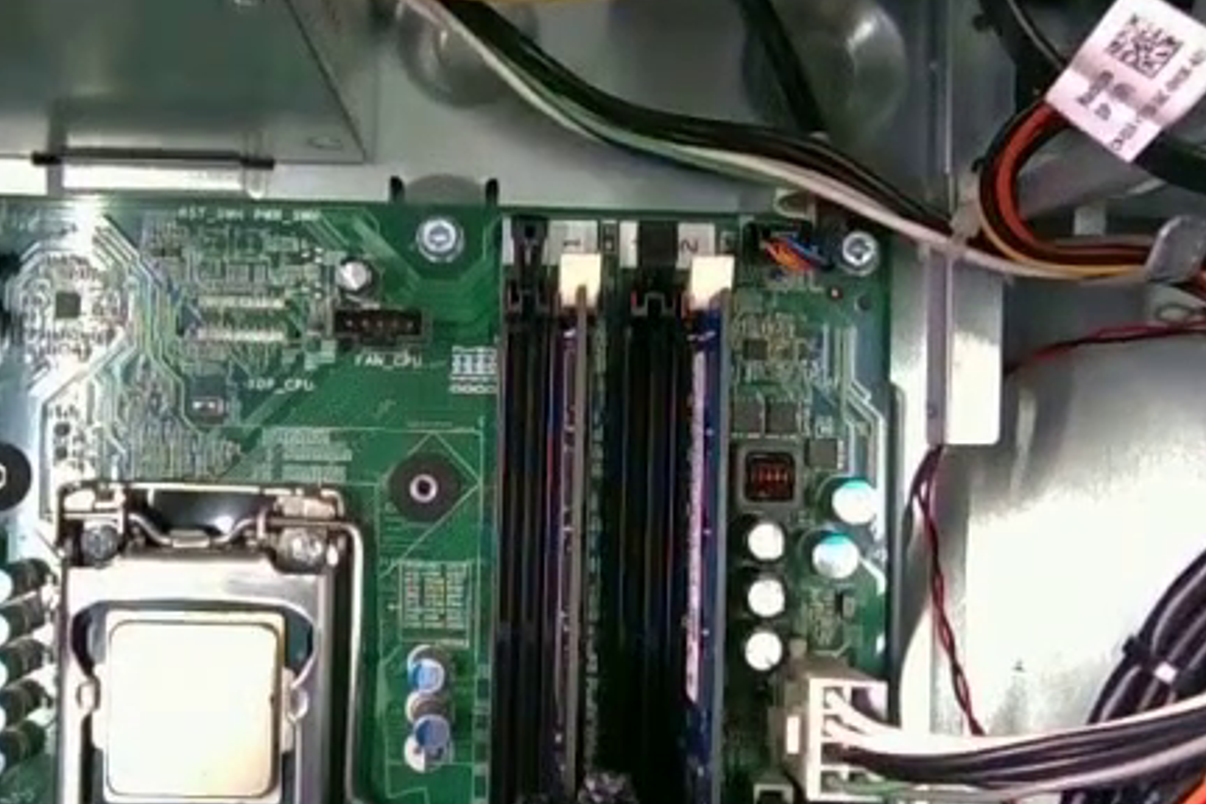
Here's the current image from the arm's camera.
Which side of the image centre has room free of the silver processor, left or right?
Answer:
right
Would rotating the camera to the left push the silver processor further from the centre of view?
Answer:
no
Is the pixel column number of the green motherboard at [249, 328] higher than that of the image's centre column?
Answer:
no
